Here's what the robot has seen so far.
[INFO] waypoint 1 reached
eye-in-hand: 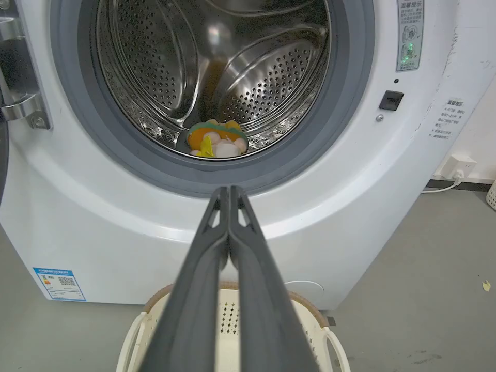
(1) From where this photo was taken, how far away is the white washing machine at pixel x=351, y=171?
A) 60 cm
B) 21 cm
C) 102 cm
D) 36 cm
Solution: D
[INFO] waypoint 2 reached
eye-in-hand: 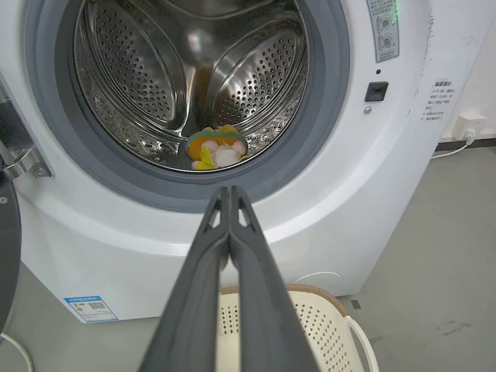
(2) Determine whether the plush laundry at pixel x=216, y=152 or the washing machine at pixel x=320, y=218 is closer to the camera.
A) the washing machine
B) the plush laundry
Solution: A
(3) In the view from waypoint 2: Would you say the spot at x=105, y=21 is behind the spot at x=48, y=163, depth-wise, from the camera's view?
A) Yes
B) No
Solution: A
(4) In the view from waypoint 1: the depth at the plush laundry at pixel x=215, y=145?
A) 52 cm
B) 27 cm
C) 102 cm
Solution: A
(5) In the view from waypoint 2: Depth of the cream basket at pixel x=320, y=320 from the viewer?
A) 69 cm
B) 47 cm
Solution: B
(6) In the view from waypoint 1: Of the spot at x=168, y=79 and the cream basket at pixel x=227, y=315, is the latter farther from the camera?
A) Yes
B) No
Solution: B
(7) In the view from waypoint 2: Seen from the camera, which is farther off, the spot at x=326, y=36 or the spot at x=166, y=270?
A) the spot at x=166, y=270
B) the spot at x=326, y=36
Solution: A
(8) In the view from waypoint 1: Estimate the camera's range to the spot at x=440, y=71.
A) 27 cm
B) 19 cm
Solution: A
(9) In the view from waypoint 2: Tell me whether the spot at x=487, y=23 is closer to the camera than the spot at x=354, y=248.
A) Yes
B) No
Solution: A
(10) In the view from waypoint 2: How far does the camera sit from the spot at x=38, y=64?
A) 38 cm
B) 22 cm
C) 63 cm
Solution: B
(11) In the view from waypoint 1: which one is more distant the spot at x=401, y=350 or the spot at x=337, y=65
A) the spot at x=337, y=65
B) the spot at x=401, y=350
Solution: B
